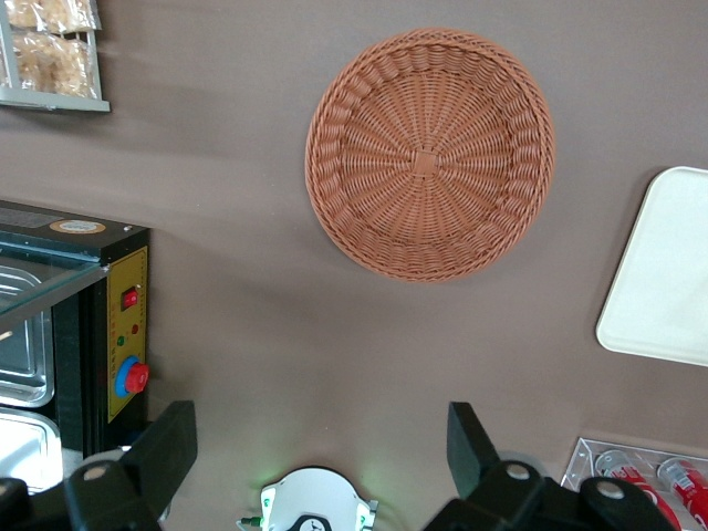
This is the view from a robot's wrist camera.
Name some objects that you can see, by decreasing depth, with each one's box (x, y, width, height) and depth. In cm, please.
1. clear plastic bin: [561, 438, 147, 93], 68.7 cm
2. white rectangular tray: [596, 167, 112, 199], 60.2 cm
3. silver metal tray: [0, 408, 63, 84], 58.5 cm
4. silver metal tray: [0, 266, 54, 141], 56.5 cm
5. round wicker basket: [305, 29, 249, 253], 54.4 cm
6. plastic-wrapped bread package: [46, 38, 51, 60], 50.2 cm
7. plastic-wrapped bread package: [13, 32, 39, 60], 49.5 cm

